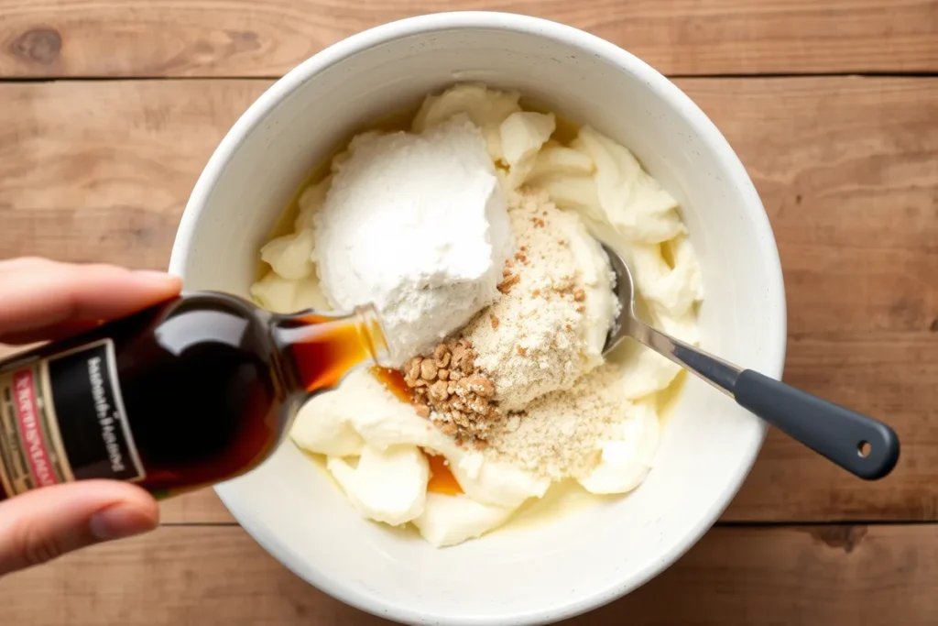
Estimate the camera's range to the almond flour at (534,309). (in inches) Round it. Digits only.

18

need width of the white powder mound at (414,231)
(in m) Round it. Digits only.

0.08

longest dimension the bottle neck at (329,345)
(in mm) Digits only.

35

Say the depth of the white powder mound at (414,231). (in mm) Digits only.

451

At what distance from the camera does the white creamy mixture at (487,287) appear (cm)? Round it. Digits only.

46

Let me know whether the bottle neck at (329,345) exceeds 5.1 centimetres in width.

No.

